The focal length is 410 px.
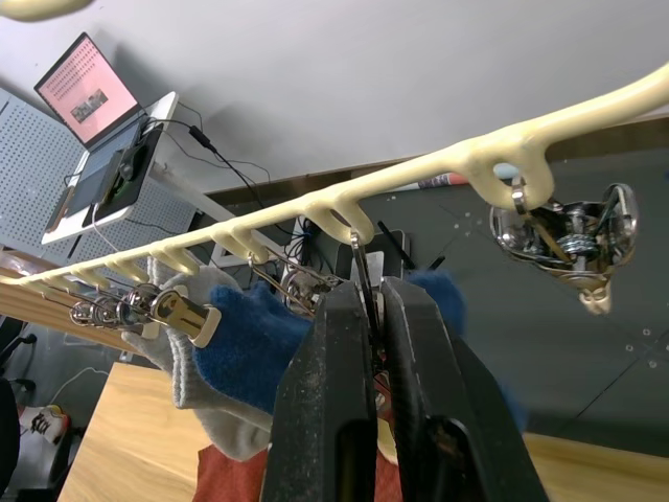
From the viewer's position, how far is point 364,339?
74 millimetres

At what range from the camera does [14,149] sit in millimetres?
1416

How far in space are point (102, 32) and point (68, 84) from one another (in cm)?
22.5

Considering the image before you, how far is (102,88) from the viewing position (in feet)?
3.862

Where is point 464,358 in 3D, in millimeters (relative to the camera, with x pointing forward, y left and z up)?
(70, -22, -19)

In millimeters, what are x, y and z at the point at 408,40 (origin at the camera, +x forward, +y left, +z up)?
(900, -161, 462)

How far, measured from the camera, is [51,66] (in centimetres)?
125.7

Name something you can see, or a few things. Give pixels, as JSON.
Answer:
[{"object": "open clip", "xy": [361, 283]}]

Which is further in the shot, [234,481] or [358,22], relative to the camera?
[358,22]

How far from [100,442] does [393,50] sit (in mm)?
941

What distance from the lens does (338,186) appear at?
0.332 ft

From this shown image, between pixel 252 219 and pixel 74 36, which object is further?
pixel 74 36

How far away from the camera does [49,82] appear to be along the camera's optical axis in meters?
1.233

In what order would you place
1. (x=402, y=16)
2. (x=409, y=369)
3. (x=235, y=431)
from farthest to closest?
(x=402, y=16)
(x=235, y=431)
(x=409, y=369)

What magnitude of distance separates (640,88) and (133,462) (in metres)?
0.639

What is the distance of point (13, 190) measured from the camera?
4.655 ft

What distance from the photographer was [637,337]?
841 millimetres
